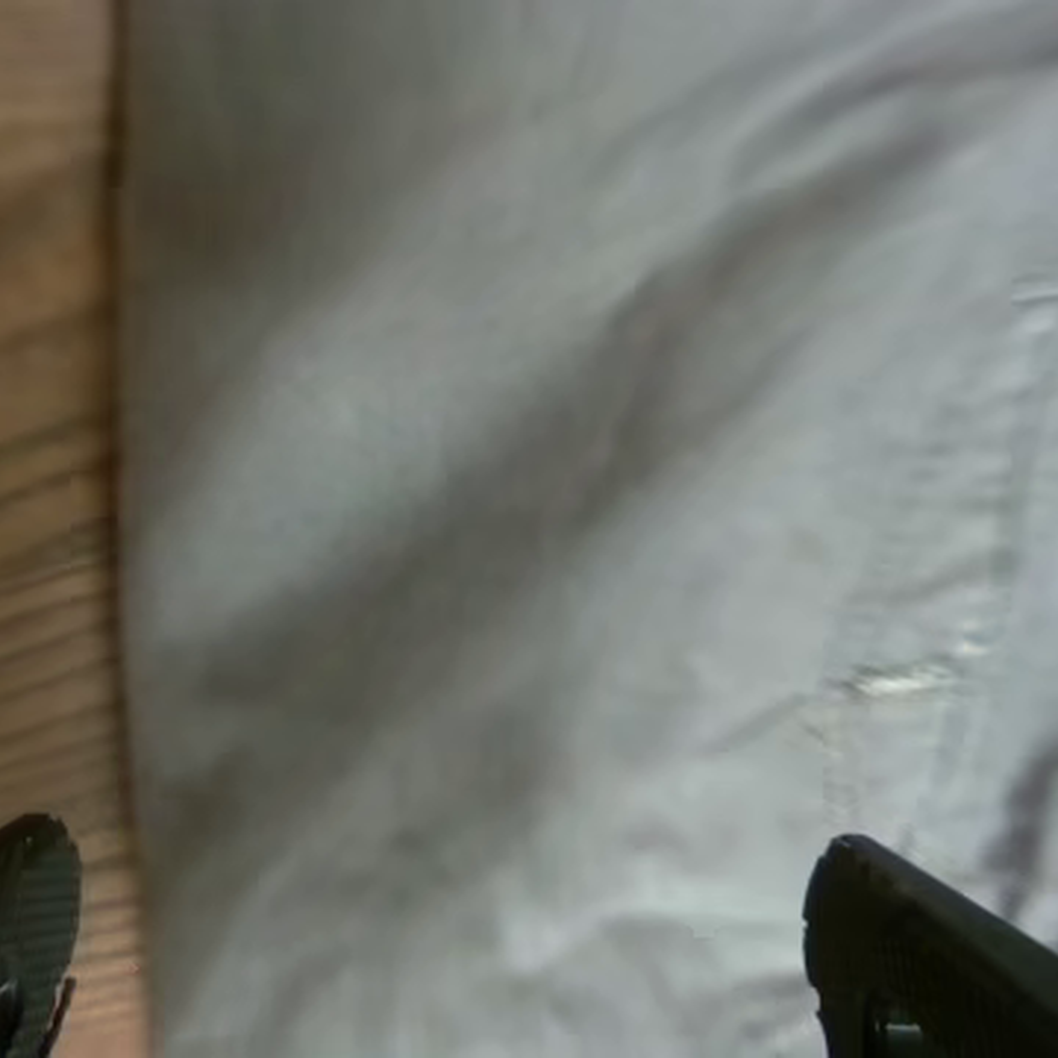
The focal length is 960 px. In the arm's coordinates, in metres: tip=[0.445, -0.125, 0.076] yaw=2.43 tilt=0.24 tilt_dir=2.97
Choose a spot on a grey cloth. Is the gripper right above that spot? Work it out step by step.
Grey cloth: pixel (756, 398)
Going straight down, the gripper lands at: (349, 569)
Offset right in the image ≈ 0.077 m
Offset up in the image ≈ 0.029 m
Image right, in the arm's axes = (cos(yaw), sin(yaw)) = (cos(2.43), sin(2.43)) = (-0.757, 0.653)
Image up, in the arm's axes = (-sin(yaw), cos(yaw)) = (-0.653, -0.757)
Move = offset right * image right + offset up * image up = 0.077 * (-0.757, 0.653) + 0.029 * (-0.653, -0.757) = (-0.077, 0.028) m
Goal = tip + move = (0.445, -0.125) + (-0.077, 0.028) = (0.368, -0.097) m
Length of the move = sqrt((-0.077)^2 + 0.028^2) = 0.082 m
Lined up (within 0.02 m)? 0.082 >= 0.02, so no
